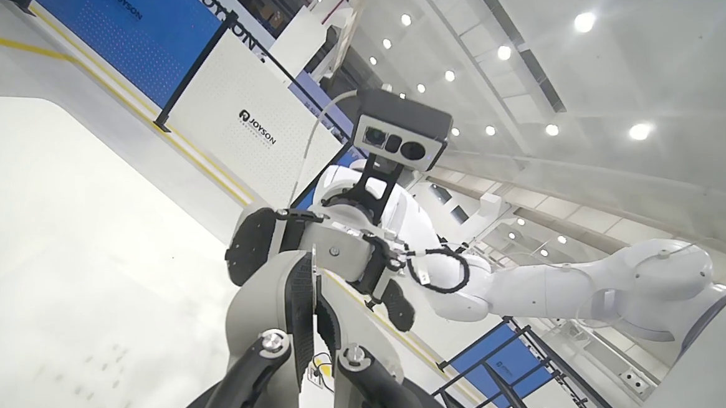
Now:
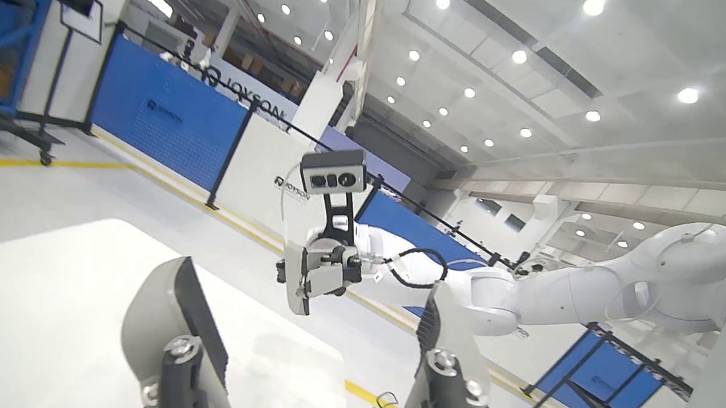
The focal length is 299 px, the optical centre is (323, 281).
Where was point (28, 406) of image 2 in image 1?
out of view
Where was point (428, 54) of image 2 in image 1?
[420, 23]
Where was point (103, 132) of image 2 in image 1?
[42, 11]
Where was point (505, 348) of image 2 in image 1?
[429, 327]
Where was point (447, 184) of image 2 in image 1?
hidden
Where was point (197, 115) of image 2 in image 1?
[160, 15]
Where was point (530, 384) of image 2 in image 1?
[445, 361]
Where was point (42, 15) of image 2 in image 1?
out of view
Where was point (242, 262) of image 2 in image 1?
[189, 198]
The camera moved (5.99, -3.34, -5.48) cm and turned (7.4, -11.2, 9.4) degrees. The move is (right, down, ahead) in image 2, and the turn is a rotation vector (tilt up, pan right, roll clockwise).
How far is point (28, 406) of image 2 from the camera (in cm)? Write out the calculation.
In image 1: out of view, so can't triangulate
Depth ≈ 26.3 cm
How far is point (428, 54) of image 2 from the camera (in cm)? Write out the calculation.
In image 1: (420, 23)
Lens distortion: too large to triangulate
Depth ≈ 479.9 cm
